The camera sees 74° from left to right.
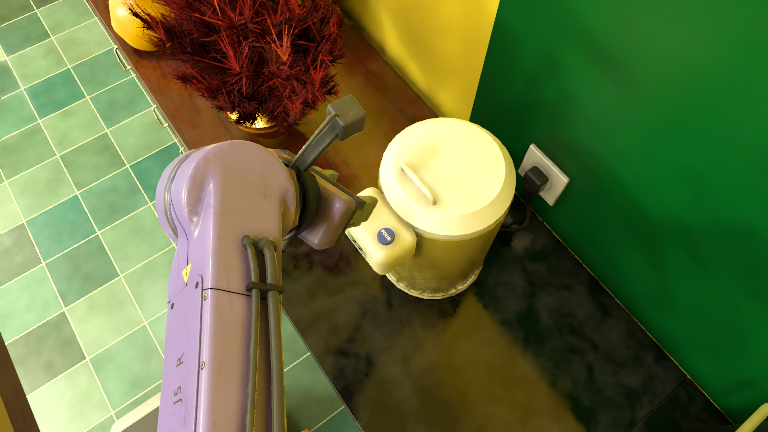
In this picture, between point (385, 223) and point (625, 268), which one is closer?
point (385, 223)

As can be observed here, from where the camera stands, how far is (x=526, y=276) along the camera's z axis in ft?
2.891

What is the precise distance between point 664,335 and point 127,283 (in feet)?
5.334

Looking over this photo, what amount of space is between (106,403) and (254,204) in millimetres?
1592

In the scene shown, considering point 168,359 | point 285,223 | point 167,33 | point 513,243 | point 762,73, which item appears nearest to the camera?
point 168,359

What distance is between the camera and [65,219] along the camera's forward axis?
6.104 ft

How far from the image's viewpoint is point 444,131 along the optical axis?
66.6 cm

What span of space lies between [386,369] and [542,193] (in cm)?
38.7

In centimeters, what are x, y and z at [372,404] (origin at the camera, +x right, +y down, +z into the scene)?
(-1.8, 29.0, 79.0)

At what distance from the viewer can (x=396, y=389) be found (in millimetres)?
800

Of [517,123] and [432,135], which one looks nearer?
[432,135]

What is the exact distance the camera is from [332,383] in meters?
0.804

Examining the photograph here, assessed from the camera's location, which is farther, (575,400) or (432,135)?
(575,400)

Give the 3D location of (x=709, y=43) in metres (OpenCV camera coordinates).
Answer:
(0.312, -0.165, 0.492)

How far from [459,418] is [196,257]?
0.601 metres

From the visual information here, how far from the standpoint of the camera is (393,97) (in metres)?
1.046

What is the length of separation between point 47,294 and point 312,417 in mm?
999

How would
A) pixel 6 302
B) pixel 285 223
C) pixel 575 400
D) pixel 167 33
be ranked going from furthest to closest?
pixel 6 302 → pixel 575 400 → pixel 167 33 → pixel 285 223

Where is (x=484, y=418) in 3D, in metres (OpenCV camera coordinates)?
(0.153, 0.309, 0.782)

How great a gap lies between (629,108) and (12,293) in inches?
77.04

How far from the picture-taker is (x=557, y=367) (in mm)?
816

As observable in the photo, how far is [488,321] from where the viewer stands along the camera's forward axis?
84.7cm

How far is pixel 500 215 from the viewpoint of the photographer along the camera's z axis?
25.12 inches
